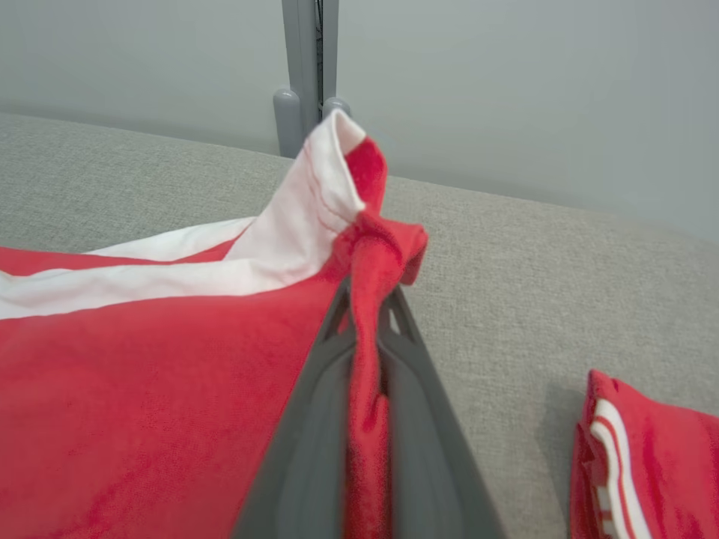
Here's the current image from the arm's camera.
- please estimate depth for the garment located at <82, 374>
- It's roughly 14.4 cm from the lens.
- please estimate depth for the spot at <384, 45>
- It's roughly 43.3 cm from the lens.
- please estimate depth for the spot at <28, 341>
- It's roughly 14.9 cm from the lens.
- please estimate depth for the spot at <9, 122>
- It's roughly 28.4 cm from the lens.
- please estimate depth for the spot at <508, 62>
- It's roughly 42.3 cm from the lens.
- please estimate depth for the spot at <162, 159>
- It's roughly 26.8 cm from the lens.
